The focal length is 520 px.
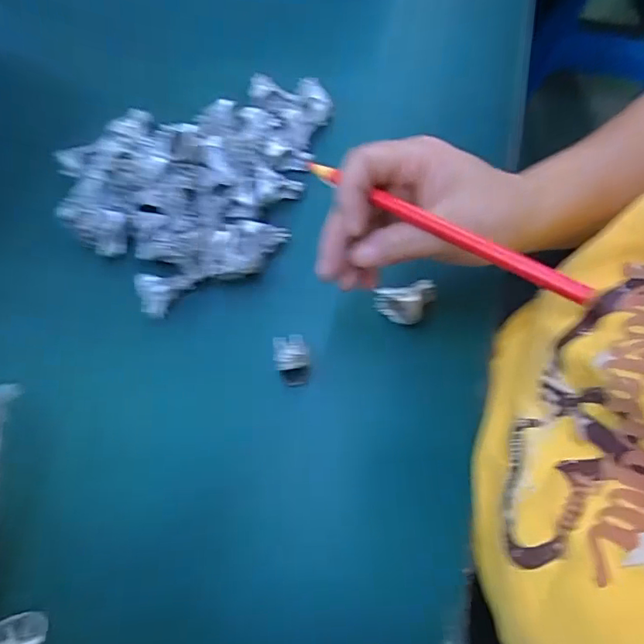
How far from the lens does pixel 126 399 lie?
14.74 inches

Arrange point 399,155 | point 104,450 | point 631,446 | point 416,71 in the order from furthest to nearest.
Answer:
point 416,71 → point 104,450 → point 399,155 → point 631,446

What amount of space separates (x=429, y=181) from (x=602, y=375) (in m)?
0.127

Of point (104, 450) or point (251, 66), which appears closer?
point (104, 450)

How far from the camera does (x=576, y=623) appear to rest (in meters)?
0.183

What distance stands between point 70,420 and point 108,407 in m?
0.029

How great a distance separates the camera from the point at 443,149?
0.921ft

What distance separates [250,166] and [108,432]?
0.225m

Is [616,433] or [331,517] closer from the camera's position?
[616,433]

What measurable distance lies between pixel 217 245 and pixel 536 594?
11.28 inches

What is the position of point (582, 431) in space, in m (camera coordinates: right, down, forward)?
(0.119, 0.050, 0.237)

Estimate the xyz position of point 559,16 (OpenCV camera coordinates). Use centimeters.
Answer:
(44.5, -57.3, 97.5)

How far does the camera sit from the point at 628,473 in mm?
209

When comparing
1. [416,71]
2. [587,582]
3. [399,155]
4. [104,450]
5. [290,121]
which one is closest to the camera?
[587,582]

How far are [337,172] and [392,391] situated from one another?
0.174 meters

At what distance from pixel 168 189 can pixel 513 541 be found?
0.309 m

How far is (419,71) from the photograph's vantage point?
50.3 centimetres

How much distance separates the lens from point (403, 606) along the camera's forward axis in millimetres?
346

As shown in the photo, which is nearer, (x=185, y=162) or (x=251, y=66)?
(x=185, y=162)

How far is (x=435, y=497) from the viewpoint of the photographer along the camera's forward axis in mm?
375

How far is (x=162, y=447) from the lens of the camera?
0.374 metres

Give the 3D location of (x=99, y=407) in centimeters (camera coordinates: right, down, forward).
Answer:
(-16.0, 6.1, 37.3)

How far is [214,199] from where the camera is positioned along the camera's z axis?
15.57 inches
